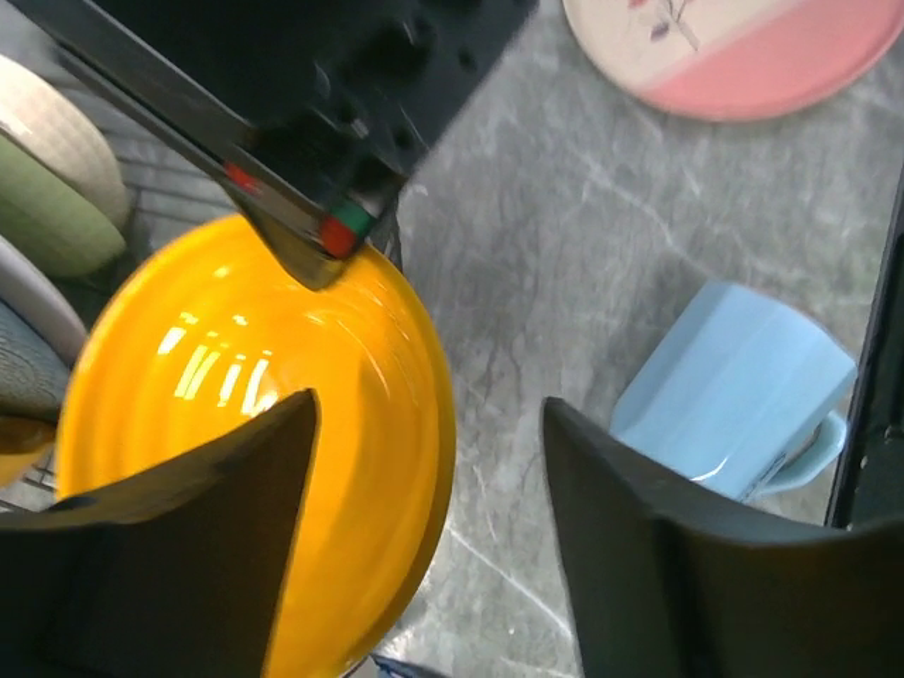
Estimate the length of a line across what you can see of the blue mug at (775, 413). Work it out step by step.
Actual size ≈ 11.4 cm
Edges: (657, 347), (841, 450)
Apparent size = √((841 − 657)² + (450 − 347)²) = 211 px
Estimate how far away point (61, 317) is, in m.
0.284
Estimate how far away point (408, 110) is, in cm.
7.9
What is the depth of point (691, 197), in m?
0.339
